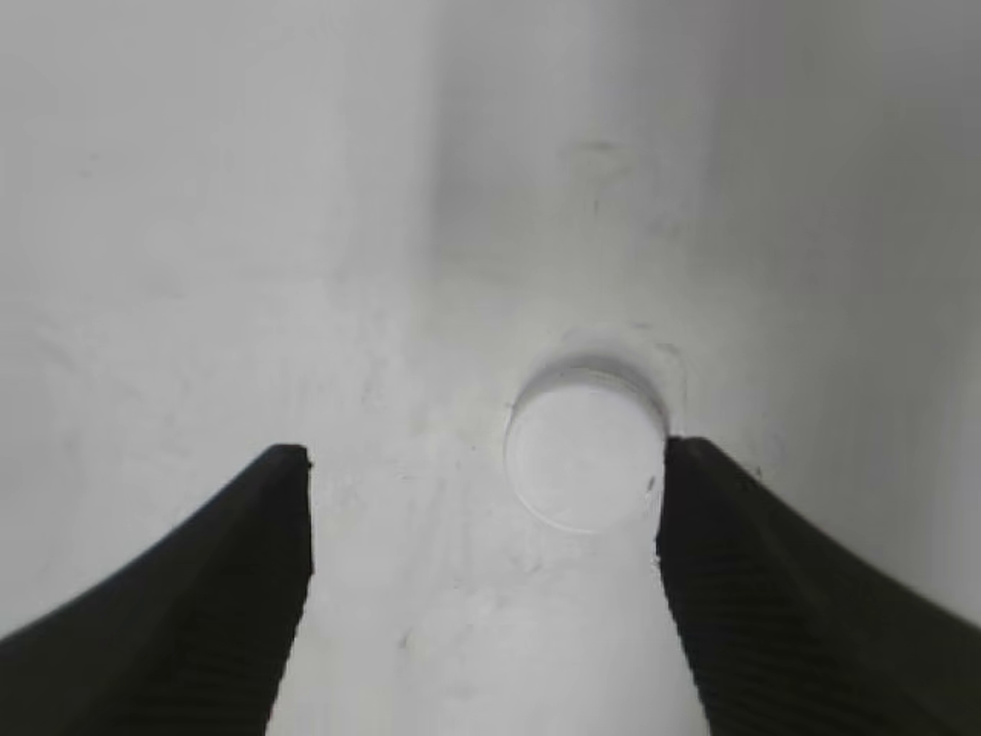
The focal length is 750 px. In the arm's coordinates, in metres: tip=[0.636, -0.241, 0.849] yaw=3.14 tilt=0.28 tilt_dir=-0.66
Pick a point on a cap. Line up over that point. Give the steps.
Cap: pixel (586, 451)
Going straight down, the gripper lands at: (543, 374)
Gap right in the image ≈ 0.011 m
Gap up in the image ≈ -0.019 m
Image right, in the arm's axes = (cos(yaw), sin(yaw)) = (cos(3.14), sin(3.14)) = (-1.000, 0.002)
Image up, in the arm's axes = (-sin(yaw), cos(yaw)) = (-0.002, -1.000)
Move = gap right × image right + gap up × image up = 0.011 × (-1.000, 0.002) + (-0.019) × (-0.002, -1.000) = (-0.011, 0.019) m
New position = tip + move = (0.636, -0.241) + (-0.011, 0.019) = (0.625, -0.222) m
Distance to move = √((-0.011)² + 0.019²) = 0.022 m
Lined up before the move (within 0.02 m)? 0.022 ≥ 0.02, so no
